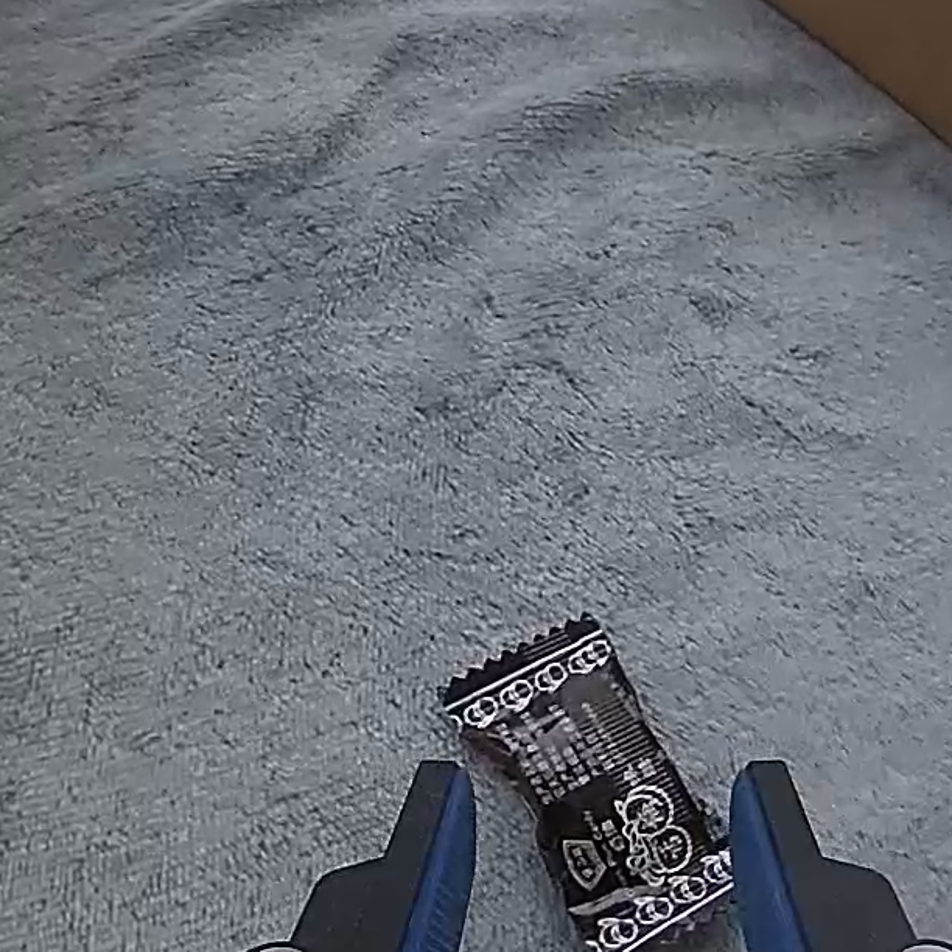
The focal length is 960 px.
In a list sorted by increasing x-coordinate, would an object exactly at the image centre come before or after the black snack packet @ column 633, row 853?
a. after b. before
b

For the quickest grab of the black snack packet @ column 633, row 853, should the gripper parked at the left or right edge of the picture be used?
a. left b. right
b

